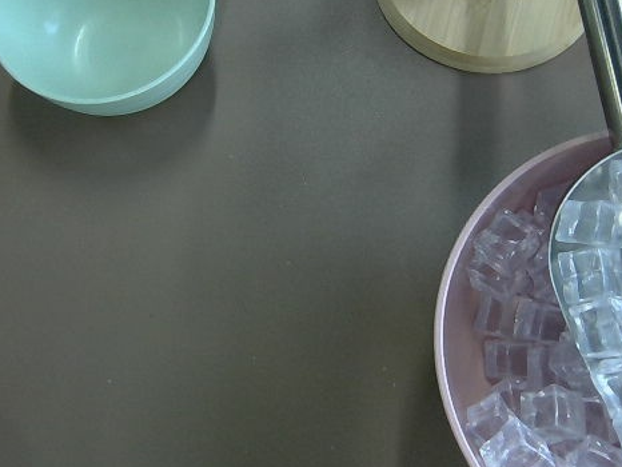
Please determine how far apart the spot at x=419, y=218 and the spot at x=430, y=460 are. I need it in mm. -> 140
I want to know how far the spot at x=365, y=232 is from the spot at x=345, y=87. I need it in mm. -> 98
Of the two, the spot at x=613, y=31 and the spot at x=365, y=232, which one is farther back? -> spot at x=365, y=232
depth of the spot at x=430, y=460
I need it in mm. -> 341
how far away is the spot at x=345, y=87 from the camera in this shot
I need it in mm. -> 400
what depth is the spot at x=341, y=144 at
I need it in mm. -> 390
